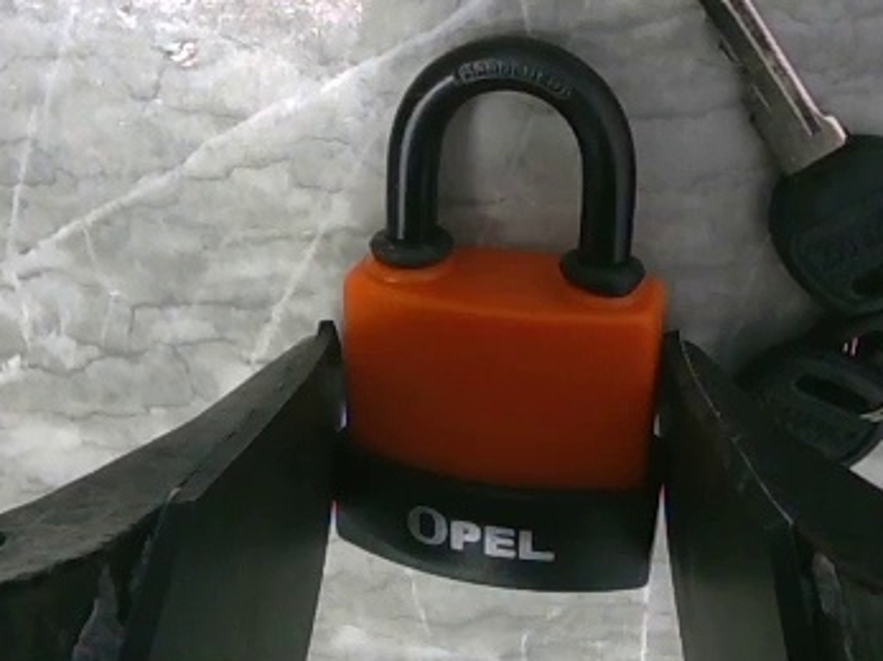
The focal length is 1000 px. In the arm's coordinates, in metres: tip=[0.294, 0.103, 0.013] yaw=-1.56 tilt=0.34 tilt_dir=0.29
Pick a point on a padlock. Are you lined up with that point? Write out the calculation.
Padlock: pixel (502, 367)
Spot straight below the gripper: (499, 357)
Error right in the image ≈ 0.003 m
Error up in the image ≈ 0.013 m
Image right, in the arm's axes = (cos(yaw), sin(yaw)) = (cos(-1.56), sin(-1.56)) = (0.011, -1.000)
Image up, in the arm's axes = (-sin(yaw), cos(yaw)) = (1.000, 0.011)
Move = error right × image right + error up × image up = 0.003 × (0.011, -1.000) + 0.013 × (1.000, 0.011) = (0.013, -0.003) m
Goal = tip + move = (0.294, 0.103) + (0.013, -0.003) = (0.307, 0.100) m
Distance to move = √(0.013² + (-0.003)²) = 0.013 m
Lined up (within 0.02 m)? 0.013 < 0.02, so yes
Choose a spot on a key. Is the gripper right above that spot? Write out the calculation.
Key: pixel (863, 214)
Spot straight below the gripper: (499, 357)
Error right in the image ≈ 0.048 m
Error up in the image ≈ 0.028 m
Image right, in the arm's axes = (cos(yaw), sin(yaw)) = (cos(-1.56), sin(-1.56)) = (0.011, -1.000)
Image up, in the arm's axes = (-sin(yaw), cos(yaw)) = (1.000, 0.011)
Move = error right × image right + error up × image up = 0.048 × (0.011, -1.000) + 0.028 × (1.000, 0.011) = (0.029, -0.048) m
Goal = tip + move = (0.294, 0.103) + (0.029, -0.048) = (0.323, 0.055) m
Distance to move = √(0.029² + (-0.048)²) = 0.056 m
Lined up (within 0.02 m)? 0.056 ≥ 0.02, so no
